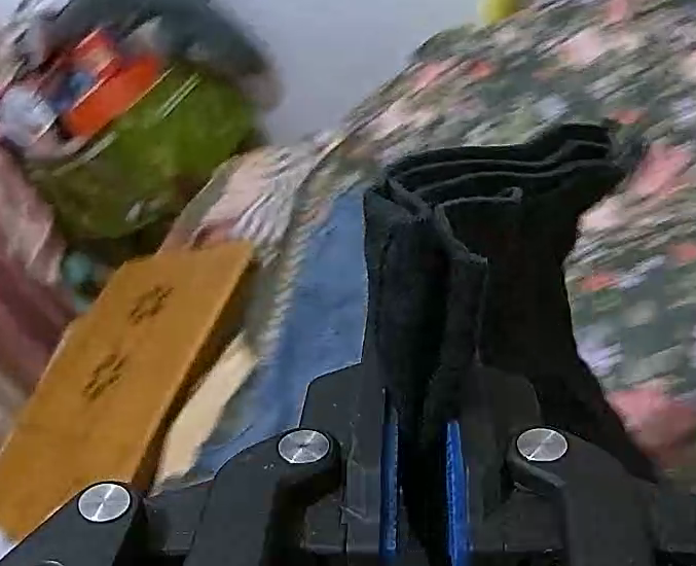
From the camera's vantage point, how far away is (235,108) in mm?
1808

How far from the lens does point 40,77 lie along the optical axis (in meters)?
1.739

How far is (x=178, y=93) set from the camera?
1.629 m

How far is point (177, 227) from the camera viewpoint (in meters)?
1.166

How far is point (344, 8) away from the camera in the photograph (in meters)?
1.547

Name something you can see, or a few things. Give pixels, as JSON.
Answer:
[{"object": "black pants", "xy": [479, 246]}]

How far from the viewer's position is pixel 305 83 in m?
1.768

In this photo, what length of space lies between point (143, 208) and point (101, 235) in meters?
0.254

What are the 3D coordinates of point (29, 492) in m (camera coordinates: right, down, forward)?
(-0.419, 0.291, 0.735)

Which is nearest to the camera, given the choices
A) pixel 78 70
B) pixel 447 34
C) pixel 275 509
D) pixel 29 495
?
pixel 275 509

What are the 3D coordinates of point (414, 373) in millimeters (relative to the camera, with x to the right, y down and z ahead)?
(10, 14, 95)

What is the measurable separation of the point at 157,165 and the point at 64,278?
0.524m

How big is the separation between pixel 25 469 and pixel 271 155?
70.2 centimetres

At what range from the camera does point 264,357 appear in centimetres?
64.3

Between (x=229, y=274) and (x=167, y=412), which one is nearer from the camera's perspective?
(x=167, y=412)

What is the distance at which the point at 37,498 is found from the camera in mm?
718

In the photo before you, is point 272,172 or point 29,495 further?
point 272,172

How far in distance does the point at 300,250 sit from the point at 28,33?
4.941 feet
